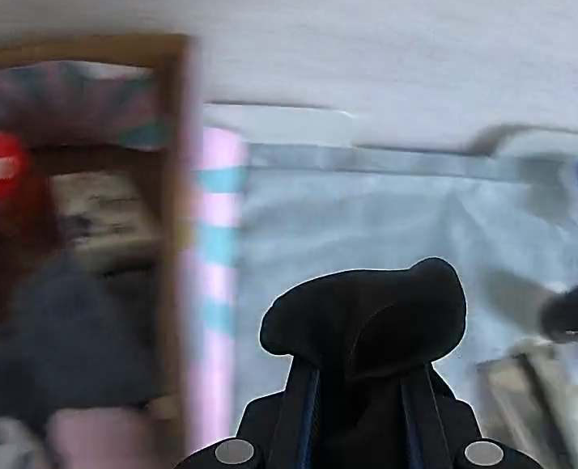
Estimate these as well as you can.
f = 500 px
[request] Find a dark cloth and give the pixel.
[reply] (68, 353)
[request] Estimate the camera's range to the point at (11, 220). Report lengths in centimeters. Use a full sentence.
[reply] In this image, the depth of the point at (11, 220) is roughly 27 centimeters.
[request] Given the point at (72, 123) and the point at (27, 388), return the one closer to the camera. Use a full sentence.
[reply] Of the point at (72, 123) and the point at (27, 388), the lower depth value goes to the point at (27, 388).
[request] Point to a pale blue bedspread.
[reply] (359, 224)
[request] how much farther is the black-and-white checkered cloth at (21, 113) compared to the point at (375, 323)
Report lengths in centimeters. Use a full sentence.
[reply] No black-and-white checkered cloth in view, so I can't say.
